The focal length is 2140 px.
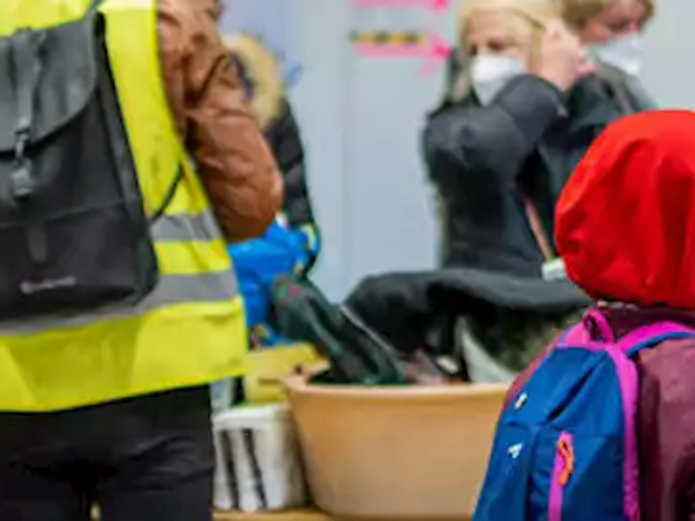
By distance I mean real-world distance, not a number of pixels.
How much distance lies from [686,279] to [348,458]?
127 cm

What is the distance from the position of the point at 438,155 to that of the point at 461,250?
0.66ft

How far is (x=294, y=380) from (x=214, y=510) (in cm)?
24

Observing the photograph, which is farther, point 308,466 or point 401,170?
point 401,170

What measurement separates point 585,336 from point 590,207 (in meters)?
0.14

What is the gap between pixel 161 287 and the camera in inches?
120

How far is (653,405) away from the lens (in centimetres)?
212

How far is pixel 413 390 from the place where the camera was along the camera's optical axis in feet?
11.0

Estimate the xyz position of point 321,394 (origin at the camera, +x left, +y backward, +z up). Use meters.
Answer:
(0.04, -3.37, -0.21)

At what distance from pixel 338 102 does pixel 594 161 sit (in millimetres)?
4444

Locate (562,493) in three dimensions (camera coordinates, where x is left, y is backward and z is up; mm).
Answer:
(-214, -2118, -232)

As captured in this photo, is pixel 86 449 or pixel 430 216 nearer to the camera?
pixel 86 449

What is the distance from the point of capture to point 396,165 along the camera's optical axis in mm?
6624

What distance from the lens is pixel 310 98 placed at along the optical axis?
660 centimetres

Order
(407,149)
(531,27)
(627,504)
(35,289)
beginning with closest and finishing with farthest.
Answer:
(627,504)
(35,289)
(531,27)
(407,149)

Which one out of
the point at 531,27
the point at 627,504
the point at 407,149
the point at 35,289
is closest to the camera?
the point at 627,504

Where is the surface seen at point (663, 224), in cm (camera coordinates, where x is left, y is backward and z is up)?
(-32, -217, 4)

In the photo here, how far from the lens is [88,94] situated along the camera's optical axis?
2959mm

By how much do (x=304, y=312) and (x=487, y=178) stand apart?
20.8 inches

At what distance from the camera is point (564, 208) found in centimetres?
223

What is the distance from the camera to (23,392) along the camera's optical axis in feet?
9.91

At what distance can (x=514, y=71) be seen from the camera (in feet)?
13.4

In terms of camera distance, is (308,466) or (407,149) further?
(407,149)
